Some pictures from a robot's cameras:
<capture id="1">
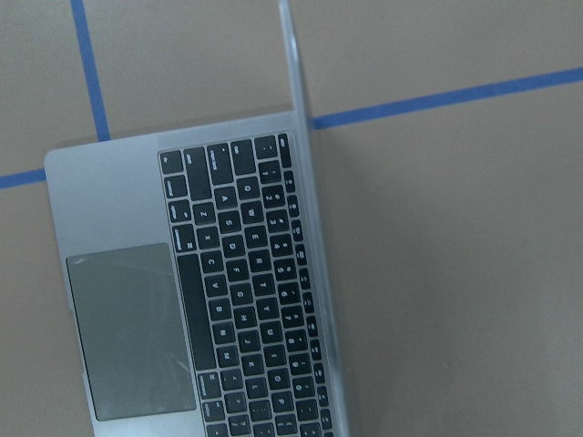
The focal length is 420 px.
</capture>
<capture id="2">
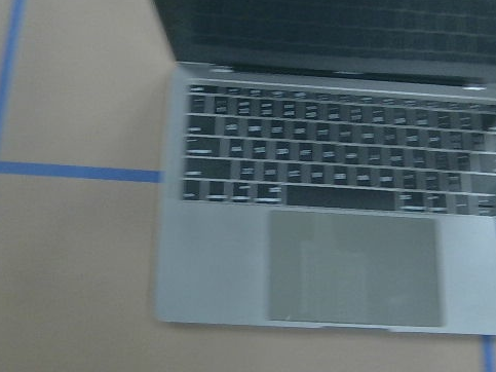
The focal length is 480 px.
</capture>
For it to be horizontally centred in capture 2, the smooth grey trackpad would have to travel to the left.
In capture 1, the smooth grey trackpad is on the left.
